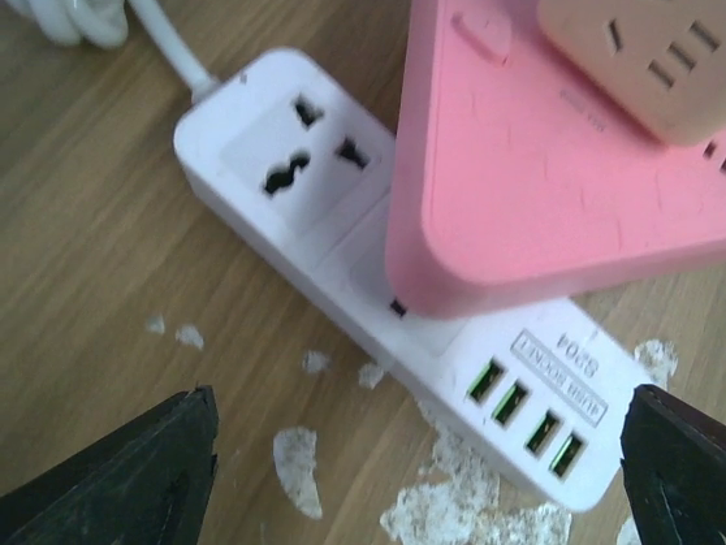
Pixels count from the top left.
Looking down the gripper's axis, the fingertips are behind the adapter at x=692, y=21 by 4.7 centimeters.
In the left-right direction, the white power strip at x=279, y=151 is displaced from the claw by 3.9 centimeters left.
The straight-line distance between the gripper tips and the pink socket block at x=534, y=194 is 5.8 centimeters.
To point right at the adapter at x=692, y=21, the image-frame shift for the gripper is up.
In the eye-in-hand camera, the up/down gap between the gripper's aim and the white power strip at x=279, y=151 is 3.2 centimeters up.
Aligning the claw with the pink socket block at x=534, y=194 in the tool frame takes 2.7 centimeters right and 2.9 centimeters up.
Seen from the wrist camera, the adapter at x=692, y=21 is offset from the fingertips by 5.9 centimeters right.
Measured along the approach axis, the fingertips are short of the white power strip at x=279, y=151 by 7.1 centimeters.
